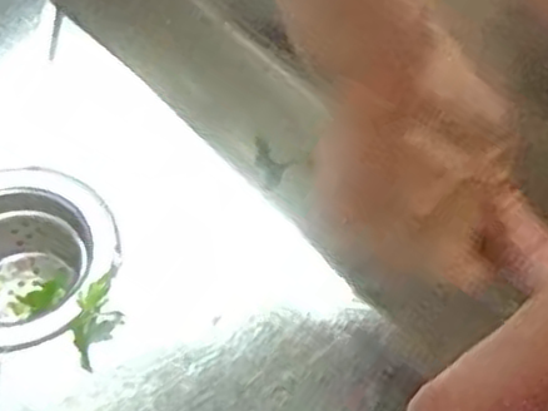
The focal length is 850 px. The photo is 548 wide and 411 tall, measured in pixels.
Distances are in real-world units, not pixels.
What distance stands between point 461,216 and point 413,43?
7.4 cm

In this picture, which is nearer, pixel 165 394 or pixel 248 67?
pixel 165 394

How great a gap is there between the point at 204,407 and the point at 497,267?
0.157 m

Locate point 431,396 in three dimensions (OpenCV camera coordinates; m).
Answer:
(0.040, 0.049, 0.220)

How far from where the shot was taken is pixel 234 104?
535mm

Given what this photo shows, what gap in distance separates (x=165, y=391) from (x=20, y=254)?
5.68 inches

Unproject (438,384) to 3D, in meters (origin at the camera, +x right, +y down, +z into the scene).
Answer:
(0.042, 0.046, 0.220)

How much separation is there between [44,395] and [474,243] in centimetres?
21.9

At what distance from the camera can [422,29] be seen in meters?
0.336

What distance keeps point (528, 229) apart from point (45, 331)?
9.60 inches

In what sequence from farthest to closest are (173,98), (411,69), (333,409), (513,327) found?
(173,98) → (333,409) → (411,69) → (513,327)

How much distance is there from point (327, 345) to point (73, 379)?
0.128 meters

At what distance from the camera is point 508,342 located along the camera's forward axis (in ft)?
0.699

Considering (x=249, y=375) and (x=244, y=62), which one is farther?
(x=244, y=62)

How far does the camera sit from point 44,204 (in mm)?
494

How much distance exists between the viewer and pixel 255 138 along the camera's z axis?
51.4 cm

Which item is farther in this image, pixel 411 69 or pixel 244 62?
pixel 244 62

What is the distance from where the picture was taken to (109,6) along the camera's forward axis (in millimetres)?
584

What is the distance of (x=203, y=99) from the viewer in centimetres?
54.1

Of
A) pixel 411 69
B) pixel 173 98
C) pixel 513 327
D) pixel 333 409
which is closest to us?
pixel 513 327

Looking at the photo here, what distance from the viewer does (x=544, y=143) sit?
40.8 centimetres

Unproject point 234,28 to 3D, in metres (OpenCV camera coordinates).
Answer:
(-0.026, -0.119, 0.564)

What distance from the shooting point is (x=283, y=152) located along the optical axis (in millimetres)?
509
